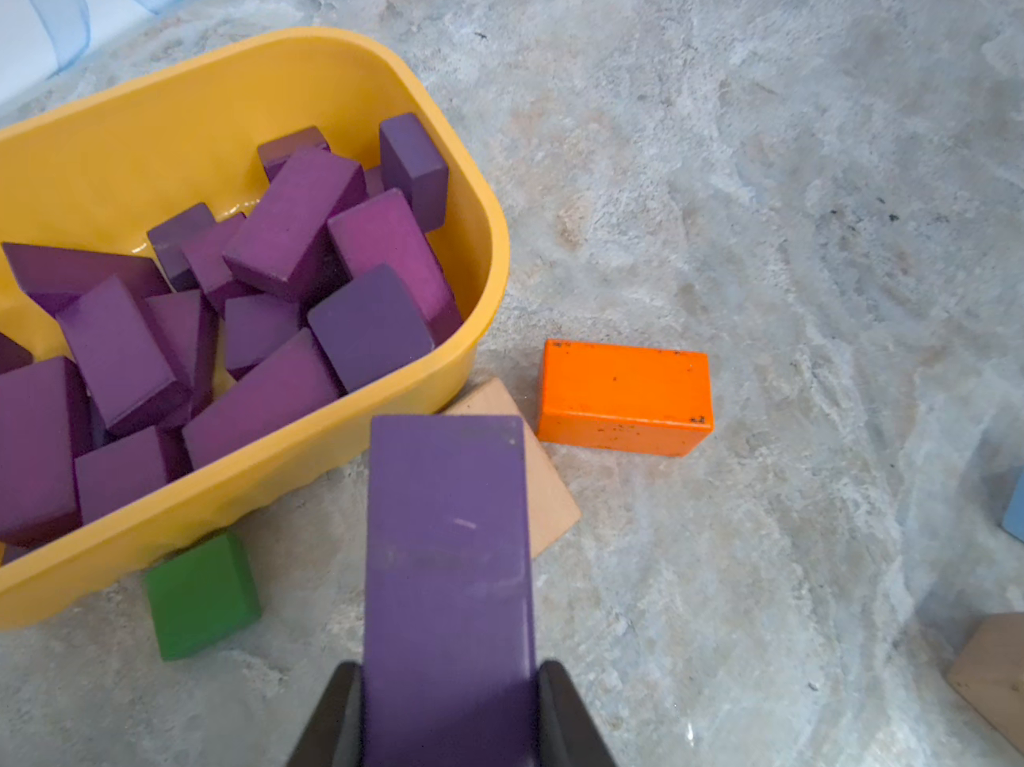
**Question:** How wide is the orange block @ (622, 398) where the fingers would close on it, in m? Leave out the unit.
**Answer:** 0.036

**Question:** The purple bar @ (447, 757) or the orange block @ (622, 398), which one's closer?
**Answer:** purple bar

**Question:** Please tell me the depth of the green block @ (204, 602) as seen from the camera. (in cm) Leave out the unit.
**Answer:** 18.1

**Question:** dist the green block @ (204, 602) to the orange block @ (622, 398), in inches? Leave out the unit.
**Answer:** 6.2

